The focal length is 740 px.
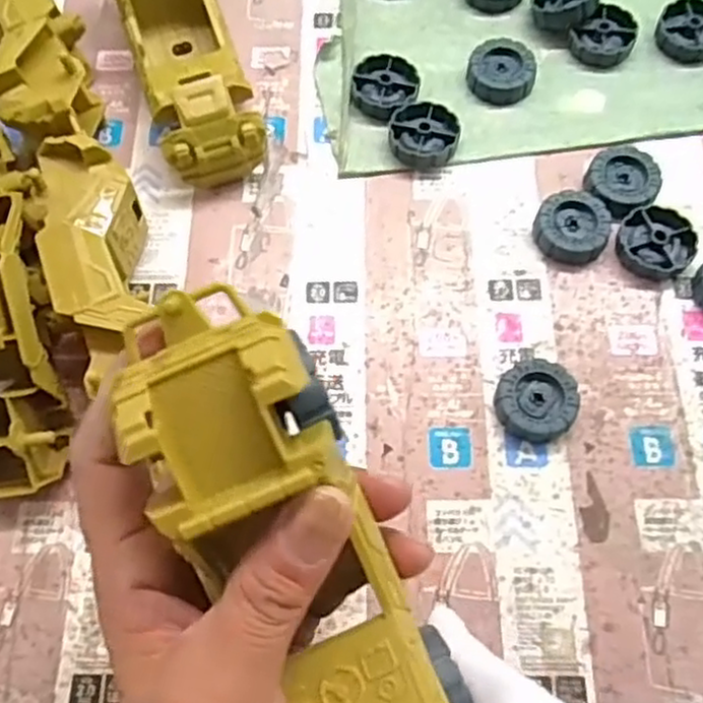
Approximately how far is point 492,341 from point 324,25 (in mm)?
233

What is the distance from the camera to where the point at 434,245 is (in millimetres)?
398

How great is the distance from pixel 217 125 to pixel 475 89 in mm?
154

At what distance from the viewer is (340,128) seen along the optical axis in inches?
16.87

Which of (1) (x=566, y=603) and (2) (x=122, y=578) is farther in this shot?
(1) (x=566, y=603)

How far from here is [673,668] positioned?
31.3 centimetres

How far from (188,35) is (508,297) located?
24.3 centimetres

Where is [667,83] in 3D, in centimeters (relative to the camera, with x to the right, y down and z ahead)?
(18.5, -15.7, 43.2)

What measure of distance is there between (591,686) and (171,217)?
0.311m

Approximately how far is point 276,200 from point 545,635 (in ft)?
0.850

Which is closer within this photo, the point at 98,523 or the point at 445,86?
the point at 98,523

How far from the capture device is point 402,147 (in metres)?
0.409

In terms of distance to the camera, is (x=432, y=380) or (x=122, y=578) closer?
(x=122, y=578)

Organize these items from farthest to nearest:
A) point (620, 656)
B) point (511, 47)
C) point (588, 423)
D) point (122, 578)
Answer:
1. point (511, 47)
2. point (588, 423)
3. point (620, 656)
4. point (122, 578)

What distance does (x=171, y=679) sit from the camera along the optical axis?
7.93 inches

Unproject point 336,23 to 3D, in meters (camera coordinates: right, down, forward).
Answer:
(-0.009, -0.204, 0.460)

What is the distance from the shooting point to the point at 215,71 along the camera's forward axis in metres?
0.391

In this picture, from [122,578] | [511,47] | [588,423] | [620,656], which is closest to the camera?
[122,578]

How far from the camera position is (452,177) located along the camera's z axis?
1.358ft

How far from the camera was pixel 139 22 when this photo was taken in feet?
1.384

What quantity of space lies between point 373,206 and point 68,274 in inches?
6.51

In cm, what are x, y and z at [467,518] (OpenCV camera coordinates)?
(5.3, 7.7, 33.9)

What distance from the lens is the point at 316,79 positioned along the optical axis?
0.444 m
